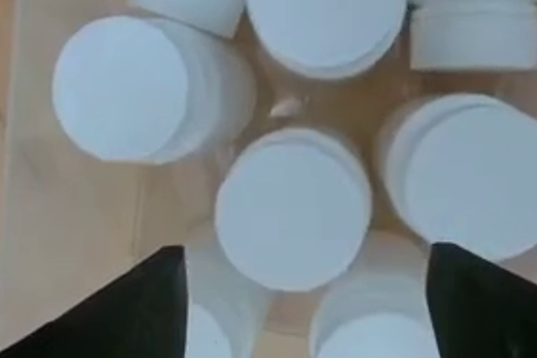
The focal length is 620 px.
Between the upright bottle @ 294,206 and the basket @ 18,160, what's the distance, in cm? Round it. It's about 14 cm.
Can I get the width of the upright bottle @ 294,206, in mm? 37 mm or so.
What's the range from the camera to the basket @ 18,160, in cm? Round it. It's roughly 24 cm from the lens.
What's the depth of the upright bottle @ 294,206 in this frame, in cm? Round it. 14 cm or so.
